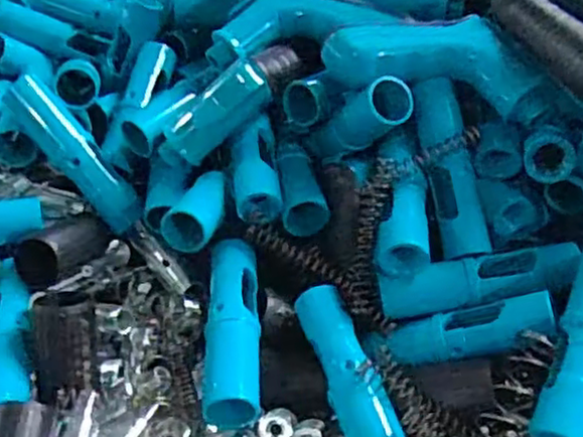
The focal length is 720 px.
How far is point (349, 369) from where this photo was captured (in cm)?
40.3

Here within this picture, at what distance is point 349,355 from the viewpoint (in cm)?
41.2

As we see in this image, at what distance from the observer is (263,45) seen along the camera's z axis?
0.522m

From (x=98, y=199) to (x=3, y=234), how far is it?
0.066 meters

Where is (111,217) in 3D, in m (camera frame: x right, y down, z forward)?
(-0.127, 0.000, 0.514)

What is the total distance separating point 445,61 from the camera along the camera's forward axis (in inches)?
18.41

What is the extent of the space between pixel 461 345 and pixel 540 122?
0.152 m

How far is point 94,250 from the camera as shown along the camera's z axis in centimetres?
49.3

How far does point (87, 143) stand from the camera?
0.523 m

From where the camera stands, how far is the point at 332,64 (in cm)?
47.8

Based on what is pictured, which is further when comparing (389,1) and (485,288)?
(389,1)

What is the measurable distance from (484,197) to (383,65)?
0.361 feet

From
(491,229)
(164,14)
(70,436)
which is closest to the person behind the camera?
(70,436)

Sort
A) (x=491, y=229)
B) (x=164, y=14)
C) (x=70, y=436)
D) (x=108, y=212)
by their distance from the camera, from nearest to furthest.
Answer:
(x=70, y=436), (x=491, y=229), (x=108, y=212), (x=164, y=14)

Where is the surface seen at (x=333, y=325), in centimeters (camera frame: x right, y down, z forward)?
(2.5, 6.4, 42.8)

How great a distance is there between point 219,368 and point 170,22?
352 mm

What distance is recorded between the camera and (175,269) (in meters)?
0.498

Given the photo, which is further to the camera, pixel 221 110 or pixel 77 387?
pixel 221 110

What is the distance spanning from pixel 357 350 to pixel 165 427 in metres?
0.116

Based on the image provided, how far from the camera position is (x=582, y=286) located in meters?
0.392

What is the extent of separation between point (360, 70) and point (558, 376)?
227 mm

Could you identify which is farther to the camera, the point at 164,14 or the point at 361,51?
the point at 164,14

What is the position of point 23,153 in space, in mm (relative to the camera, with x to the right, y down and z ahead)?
(-200, -49, 548)
